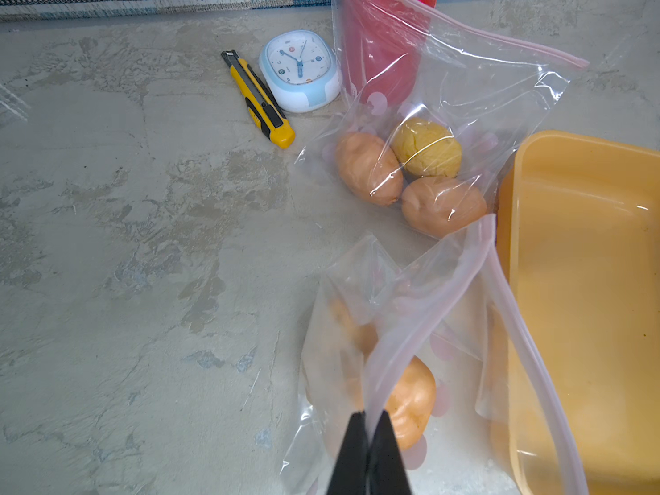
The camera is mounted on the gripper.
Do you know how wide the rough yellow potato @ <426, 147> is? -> 7.9 cm
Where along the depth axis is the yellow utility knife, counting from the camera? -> About 37.7 cm.
